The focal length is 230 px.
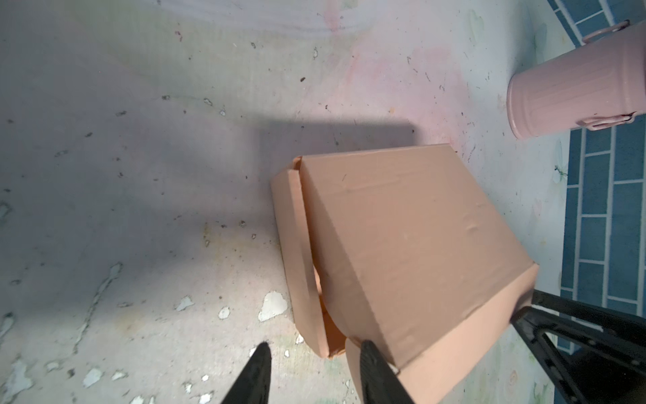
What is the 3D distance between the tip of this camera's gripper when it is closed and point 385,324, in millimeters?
34

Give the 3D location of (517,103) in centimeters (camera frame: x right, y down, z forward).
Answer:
(29.0, -15.5, 32.3)

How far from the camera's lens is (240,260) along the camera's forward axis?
0.488ft

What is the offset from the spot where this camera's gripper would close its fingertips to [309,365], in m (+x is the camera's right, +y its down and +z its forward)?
(-0.003, 0.054, 0.082)

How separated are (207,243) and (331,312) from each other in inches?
3.31

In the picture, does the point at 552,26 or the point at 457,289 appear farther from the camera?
the point at 552,26

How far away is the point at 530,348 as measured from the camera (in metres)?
0.152

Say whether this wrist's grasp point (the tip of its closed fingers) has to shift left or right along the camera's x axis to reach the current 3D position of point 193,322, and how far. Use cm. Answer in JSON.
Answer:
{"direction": "left", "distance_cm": 7.1}

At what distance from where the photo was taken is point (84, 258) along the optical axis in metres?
0.112

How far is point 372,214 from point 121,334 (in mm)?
147

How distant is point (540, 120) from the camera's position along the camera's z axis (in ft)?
1.029

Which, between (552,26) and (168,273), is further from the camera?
(552,26)

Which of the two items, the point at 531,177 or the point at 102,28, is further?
the point at 531,177

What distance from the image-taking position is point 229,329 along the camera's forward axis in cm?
14.6

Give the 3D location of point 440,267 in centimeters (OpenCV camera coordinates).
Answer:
(7.0, 2.5, 12.7)

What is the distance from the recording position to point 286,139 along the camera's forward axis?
0.534 ft

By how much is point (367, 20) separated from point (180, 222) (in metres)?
0.217

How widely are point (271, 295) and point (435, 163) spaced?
15.3cm

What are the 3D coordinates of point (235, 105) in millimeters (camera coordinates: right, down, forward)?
(-51, -69, 146)

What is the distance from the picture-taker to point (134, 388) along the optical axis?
0.123m

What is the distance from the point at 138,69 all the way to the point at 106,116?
2.9cm

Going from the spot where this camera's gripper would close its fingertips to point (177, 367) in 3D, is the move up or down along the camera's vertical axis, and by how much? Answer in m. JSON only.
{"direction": "down", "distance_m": 0.029}

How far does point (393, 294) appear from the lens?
0.353 feet

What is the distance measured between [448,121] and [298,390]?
29.6cm

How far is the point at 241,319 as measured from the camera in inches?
5.90

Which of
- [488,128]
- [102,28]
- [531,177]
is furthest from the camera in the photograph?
[531,177]

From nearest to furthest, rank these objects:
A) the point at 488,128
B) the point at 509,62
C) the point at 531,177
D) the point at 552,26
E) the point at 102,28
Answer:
the point at 102,28
the point at 488,128
the point at 509,62
the point at 531,177
the point at 552,26
